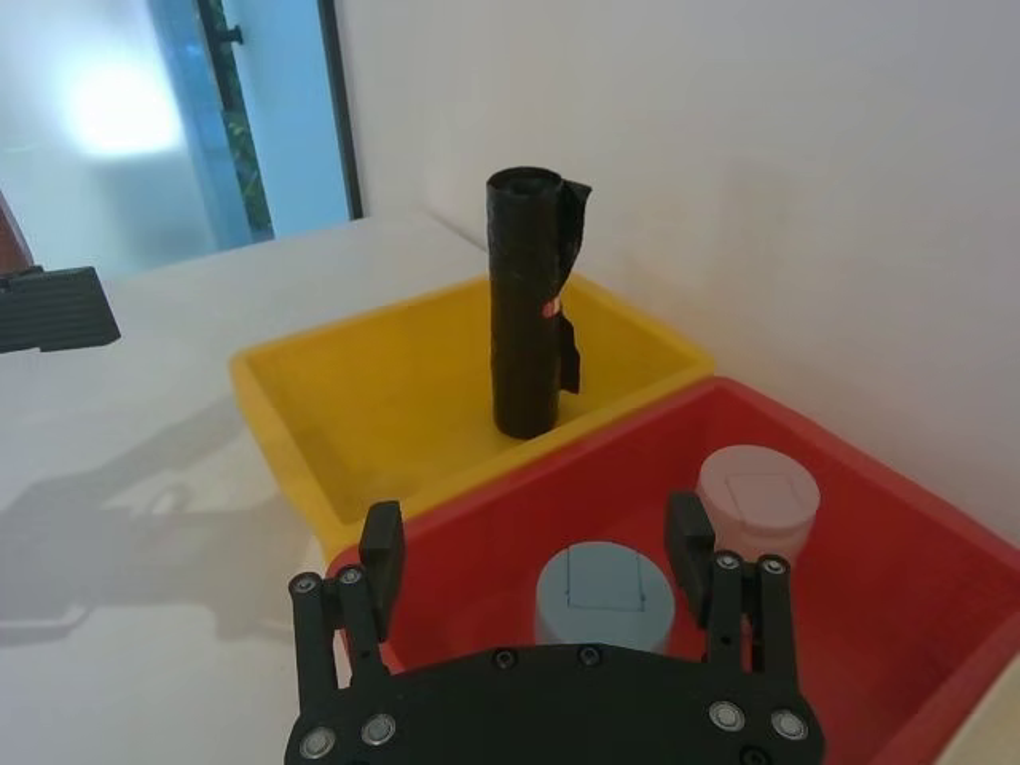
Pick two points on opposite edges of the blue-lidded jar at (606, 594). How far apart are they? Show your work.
True span ≈ 4.8 cm
Endpoints: (538, 589), (674, 600)
Apparent span = √((674 − 538)² + (600 − 589)²) = 136 px
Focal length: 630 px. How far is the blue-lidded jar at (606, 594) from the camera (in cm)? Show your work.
Depth = focal length × true span ÷ apparent span = 630 × 4.8 ÷ 136 = 22.2 cm
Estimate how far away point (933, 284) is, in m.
0.30
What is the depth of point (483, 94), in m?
0.56
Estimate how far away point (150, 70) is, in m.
1.94
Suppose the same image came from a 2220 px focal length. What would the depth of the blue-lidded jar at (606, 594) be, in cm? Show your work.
Depth = focal length × true span ÷ apparent span = 2220 × 4.8 ÷ 136 = 78.4 cm
